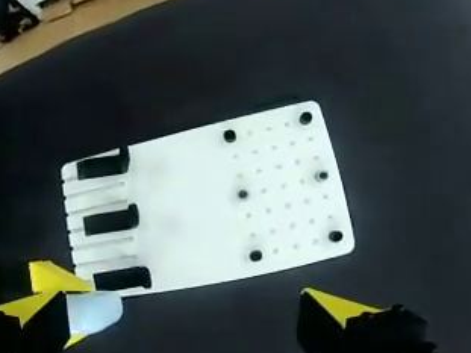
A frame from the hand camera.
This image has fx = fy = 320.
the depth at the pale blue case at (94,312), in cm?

about 16.4 cm

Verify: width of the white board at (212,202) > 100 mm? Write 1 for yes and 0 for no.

1

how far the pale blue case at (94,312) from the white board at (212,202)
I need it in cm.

about 17.9 cm

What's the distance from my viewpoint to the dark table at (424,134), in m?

about 0.286 m

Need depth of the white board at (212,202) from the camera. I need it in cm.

about 31.8 cm

